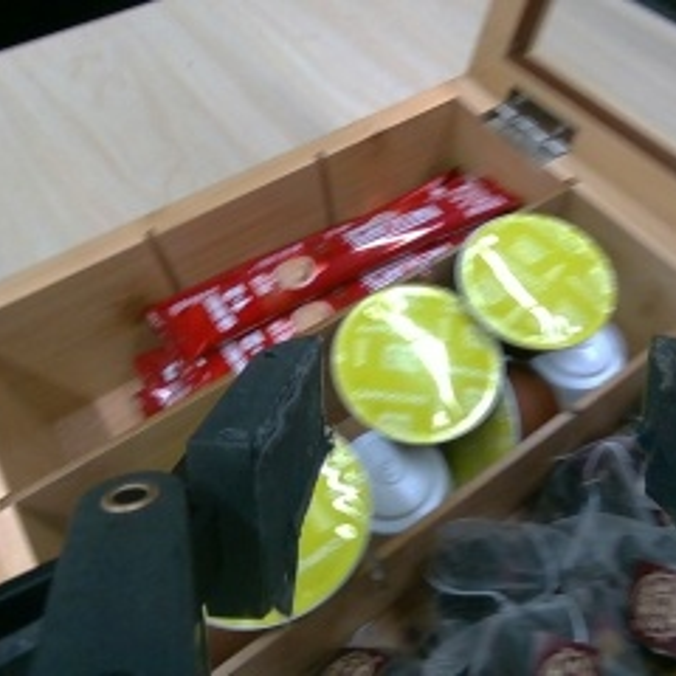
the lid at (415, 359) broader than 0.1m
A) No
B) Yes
A
